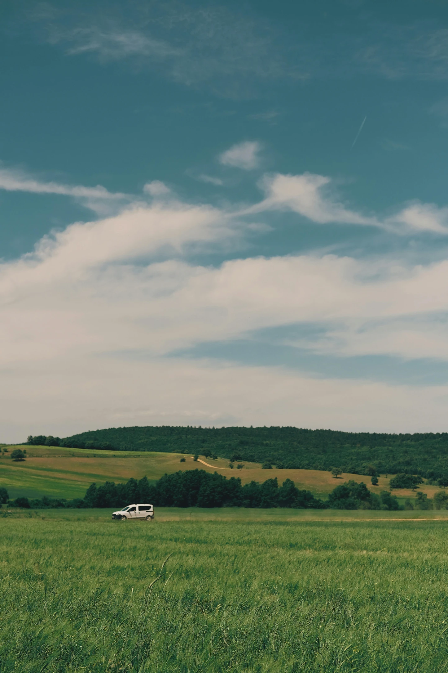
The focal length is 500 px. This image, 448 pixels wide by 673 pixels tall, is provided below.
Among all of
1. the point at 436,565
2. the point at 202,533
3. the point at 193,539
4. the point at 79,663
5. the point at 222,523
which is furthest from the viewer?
the point at 222,523

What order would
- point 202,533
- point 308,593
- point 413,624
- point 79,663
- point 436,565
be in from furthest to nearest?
point 202,533, point 436,565, point 308,593, point 413,624, point 79,663

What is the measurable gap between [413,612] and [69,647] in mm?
5607

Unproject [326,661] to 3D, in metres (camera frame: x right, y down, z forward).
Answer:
(1.17, 3.73, 5.61)

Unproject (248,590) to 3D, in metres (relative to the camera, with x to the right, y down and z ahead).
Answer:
(0.48, 5.10, 9.81)

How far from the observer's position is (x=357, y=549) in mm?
21590

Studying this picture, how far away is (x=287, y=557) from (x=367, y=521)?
47.3 meters

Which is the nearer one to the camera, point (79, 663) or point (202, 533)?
point (79, 663)

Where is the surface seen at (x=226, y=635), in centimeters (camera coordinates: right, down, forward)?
(3, 393, 640)

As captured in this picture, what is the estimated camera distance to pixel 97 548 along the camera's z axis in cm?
1999

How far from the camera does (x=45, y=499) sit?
2973 inches

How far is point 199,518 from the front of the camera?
203 ft

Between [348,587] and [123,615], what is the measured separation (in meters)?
4.98

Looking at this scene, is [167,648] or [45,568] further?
[45,568]

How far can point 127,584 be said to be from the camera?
10426 millimetres

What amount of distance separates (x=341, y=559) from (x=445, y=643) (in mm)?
9628

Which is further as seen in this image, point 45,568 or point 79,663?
point 45,568

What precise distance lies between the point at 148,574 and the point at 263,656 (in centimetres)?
769

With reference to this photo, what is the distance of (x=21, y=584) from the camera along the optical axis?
9.96 meters

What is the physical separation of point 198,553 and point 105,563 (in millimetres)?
5213

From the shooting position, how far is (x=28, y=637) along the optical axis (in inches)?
236

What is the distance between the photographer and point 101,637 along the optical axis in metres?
6.09

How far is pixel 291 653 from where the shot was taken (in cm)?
590
